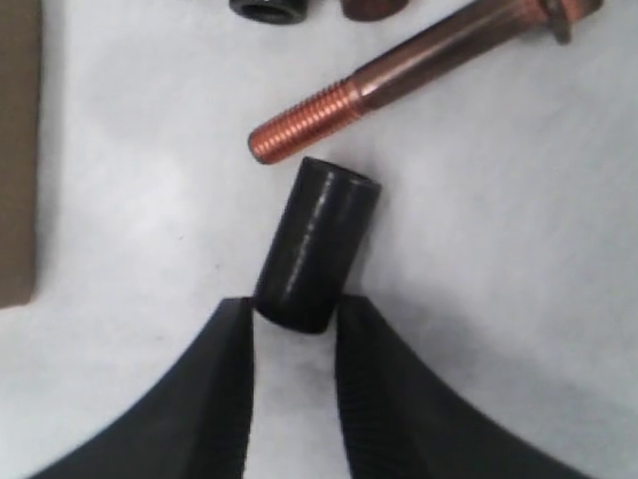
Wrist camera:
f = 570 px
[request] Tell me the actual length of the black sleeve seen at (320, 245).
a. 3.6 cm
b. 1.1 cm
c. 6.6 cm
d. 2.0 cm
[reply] a. 3.6 cm
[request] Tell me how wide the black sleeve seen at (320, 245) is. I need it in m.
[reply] 0.018 m
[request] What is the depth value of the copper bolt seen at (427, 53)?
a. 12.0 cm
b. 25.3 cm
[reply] a. 12.0 cm
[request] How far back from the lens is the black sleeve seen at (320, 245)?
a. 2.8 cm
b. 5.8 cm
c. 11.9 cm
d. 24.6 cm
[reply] c. 11.9 cm
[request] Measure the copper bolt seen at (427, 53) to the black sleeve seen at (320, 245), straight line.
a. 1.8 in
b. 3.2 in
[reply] a. 1.8 in
